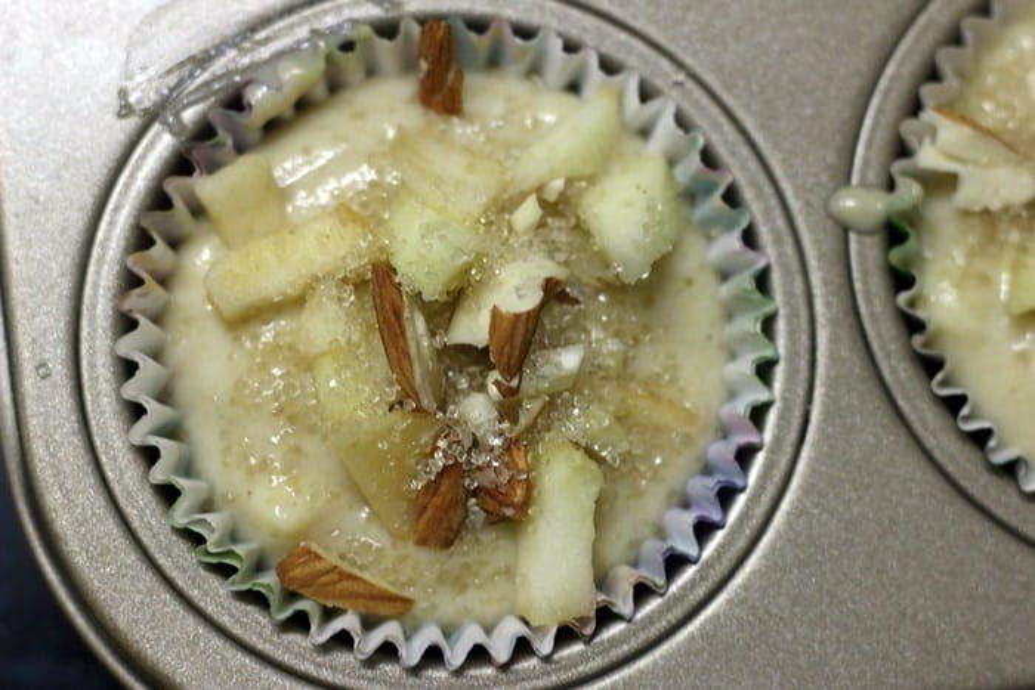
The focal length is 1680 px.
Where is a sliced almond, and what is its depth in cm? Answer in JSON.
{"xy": [405, 340], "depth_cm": 16.7}
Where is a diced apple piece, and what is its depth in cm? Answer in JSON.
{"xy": [558, 535], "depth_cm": 16.7}
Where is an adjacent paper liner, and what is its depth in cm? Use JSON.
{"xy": [395, 59], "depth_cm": 18.6}
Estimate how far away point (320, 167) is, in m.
0.184
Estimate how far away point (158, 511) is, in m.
0.172
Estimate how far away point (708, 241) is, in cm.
18.5
